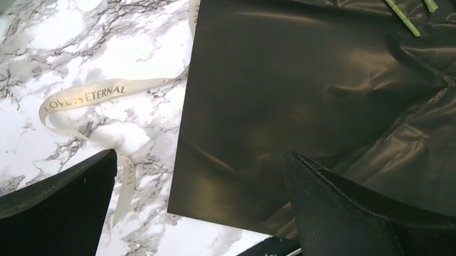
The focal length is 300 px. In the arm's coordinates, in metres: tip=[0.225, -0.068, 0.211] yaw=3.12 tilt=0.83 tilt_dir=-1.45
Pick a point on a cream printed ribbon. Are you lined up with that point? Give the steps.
Cream printed ribbon: pixel (91, 94)
Spot straight below the gripper: (232, 125)
Offset right in the picture: about -0.173 m
Offset up in the picture: about 0.036 m
Picture right, in the arm's axes = (cos(yaw), sin(yaw)) = (cos(3.12), sin(3.12)) = (-1.000, 0.022)
Picture up, in the arm's axes = (-sin(yaw), cos(yaw)) = (-0.022, -1.000)
Move = offset right * picture right + offset up * picture up = -0.173 * (-1.000, 0.022) + 0.036 * (-0.022, -1.000) = (0.172, -0.040) m
Goal = tip + move = (0.225, -0.068) + (0.172, -0.040) = (0.397, -0.108) m
Length of the move = sqrt(0.172^2 + (-0.040)^2) = 0.177 m
Lined up (within 0.02 m)? 0.177 >= 0.02, so no
